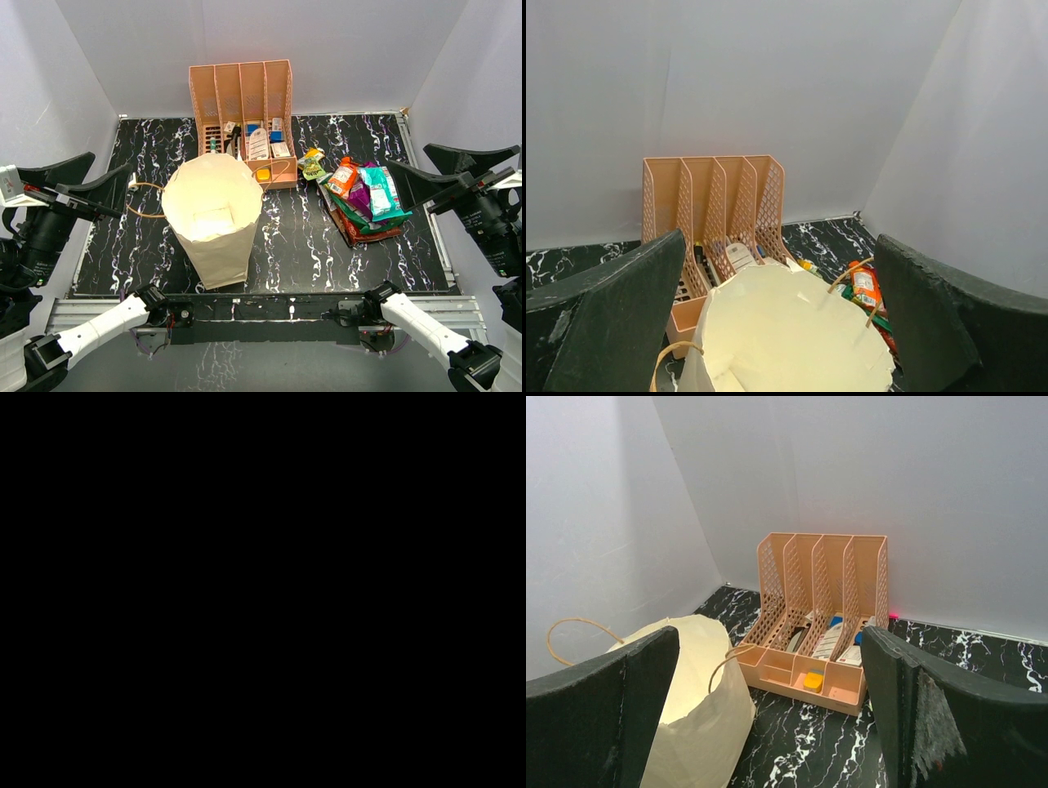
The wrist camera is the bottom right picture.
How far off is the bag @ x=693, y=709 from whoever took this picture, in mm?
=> About 453 millimeters
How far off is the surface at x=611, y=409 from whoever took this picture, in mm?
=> About 831 millimeters
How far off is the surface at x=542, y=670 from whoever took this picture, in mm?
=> About 796 millimeters
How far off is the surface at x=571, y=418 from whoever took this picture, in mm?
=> About 761 millimeters
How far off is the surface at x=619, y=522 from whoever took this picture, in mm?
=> About 901 millimeters
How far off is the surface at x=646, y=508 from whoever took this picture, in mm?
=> About 966 millimeters
